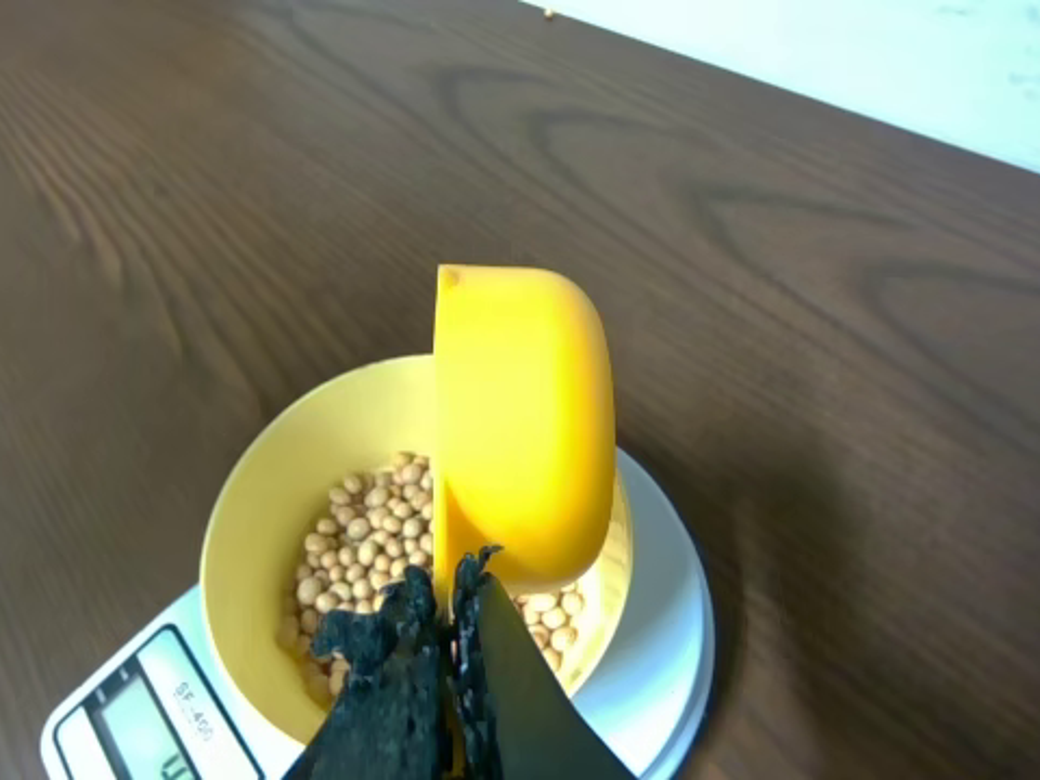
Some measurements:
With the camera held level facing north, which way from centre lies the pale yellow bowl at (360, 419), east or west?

west

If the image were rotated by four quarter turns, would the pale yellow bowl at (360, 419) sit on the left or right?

left

